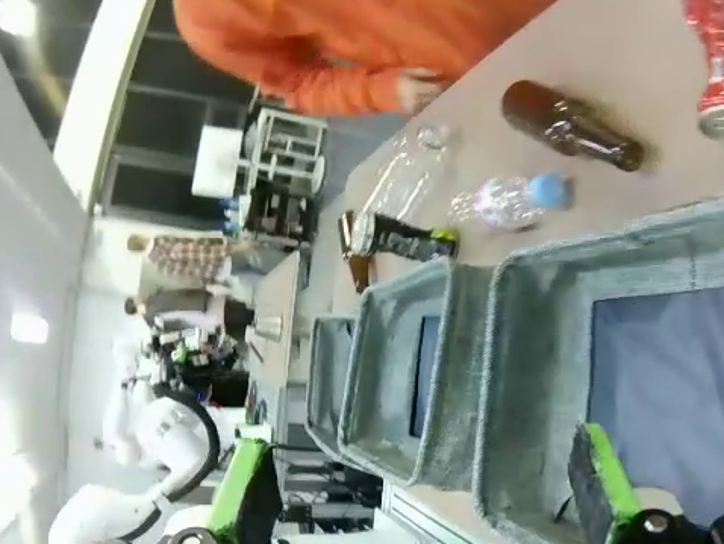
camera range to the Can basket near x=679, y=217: 27 cm
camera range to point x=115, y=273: 542 cm
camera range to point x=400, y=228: 68 cm
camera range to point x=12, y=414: 341 cm
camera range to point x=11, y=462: 329 cm
